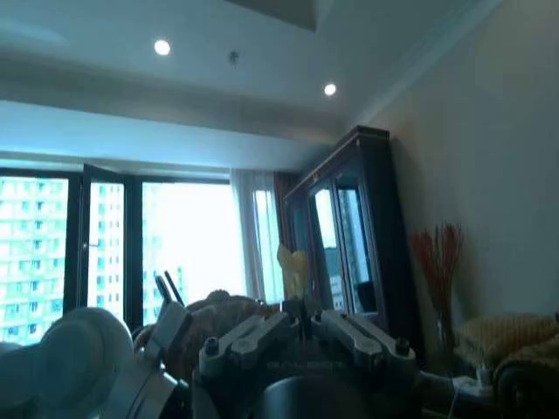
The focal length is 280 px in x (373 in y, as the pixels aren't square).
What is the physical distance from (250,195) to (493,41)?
2445mm

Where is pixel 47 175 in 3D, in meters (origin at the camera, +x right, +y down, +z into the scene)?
(-2.172, -0.277, 2.636)

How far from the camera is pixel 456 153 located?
6.564 feet

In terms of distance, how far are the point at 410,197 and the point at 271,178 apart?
5.183ft

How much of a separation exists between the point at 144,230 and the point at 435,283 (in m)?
2.785

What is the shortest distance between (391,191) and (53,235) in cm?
309.1

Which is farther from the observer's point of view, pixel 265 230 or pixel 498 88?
pixel 265 230

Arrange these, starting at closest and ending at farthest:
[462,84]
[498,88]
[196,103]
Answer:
[498,88] < [462,84] < [196,103]

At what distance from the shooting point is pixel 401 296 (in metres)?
2.213

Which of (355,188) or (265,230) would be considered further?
(265,230)

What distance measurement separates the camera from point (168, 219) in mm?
3166

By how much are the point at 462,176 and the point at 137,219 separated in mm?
2992

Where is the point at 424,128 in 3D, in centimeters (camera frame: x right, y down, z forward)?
(113.7, -51.5, 223.3)

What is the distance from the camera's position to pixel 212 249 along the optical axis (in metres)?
3.291

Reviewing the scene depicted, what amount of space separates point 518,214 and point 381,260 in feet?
2.847

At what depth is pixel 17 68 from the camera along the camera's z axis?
1787mm

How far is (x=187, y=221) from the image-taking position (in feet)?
10.652

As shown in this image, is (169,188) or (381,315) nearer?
(381,315)

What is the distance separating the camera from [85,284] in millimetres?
2605

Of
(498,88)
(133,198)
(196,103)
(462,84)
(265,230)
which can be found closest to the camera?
(498,88)

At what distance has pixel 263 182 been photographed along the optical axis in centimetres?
336.8

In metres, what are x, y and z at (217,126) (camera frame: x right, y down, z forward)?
(-0.545, -0.575, 2.435)

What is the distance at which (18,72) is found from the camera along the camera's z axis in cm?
179.9
